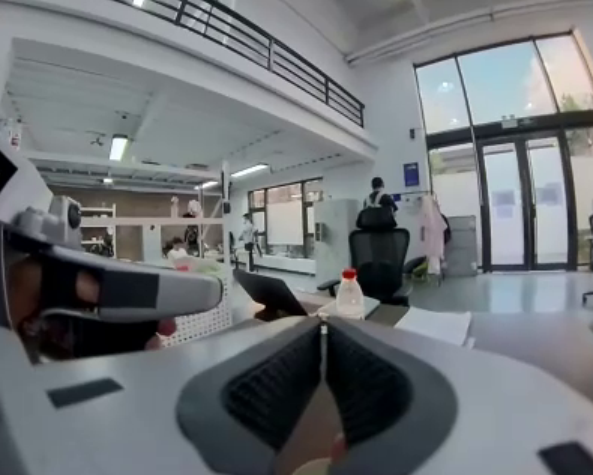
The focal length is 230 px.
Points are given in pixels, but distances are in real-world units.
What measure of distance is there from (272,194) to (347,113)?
9.630ft

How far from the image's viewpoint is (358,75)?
405.0 cm

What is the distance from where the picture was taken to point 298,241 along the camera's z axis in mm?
5439

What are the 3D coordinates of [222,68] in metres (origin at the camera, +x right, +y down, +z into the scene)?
(-0.773, -1.615, 1.824)

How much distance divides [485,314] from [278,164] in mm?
5029

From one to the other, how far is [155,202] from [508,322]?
649.6 centimetres

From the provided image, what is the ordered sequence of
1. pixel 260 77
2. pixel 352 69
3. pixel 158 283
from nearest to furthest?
pixel 158 283
pixel 260 77
pixel 352 69

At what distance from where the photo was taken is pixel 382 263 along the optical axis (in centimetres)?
162.5

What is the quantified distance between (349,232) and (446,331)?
366.2 cm

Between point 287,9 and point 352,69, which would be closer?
point 287,9

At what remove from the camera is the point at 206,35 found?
1894mm

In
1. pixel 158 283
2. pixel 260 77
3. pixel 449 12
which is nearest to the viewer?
pixel 158 283

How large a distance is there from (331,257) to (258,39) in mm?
3838

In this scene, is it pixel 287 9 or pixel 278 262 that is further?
pixel 278 262

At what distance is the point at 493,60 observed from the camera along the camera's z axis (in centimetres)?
240.8

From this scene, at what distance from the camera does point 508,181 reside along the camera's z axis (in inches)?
107.26

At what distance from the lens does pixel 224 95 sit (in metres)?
1.893

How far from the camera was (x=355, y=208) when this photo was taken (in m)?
4.238

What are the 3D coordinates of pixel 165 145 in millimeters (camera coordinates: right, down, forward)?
(-2231, -1471, 3386)

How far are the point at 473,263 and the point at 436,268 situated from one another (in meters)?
0.895

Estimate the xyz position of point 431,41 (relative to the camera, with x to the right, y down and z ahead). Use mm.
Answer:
(2560, -3774, 2916)

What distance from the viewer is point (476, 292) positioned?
2453 millimetres

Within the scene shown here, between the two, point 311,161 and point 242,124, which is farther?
point 311,161
